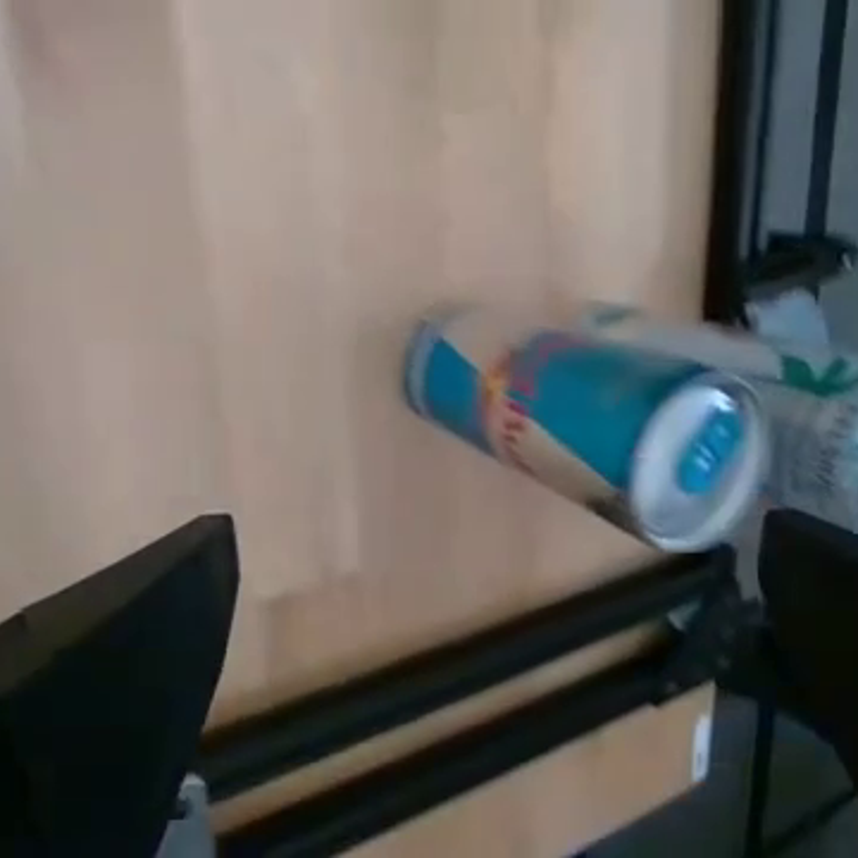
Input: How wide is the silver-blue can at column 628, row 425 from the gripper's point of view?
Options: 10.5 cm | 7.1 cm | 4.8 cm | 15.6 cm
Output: 4.8 cm
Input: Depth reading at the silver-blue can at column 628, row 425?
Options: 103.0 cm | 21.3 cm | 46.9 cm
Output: 21.3 cm
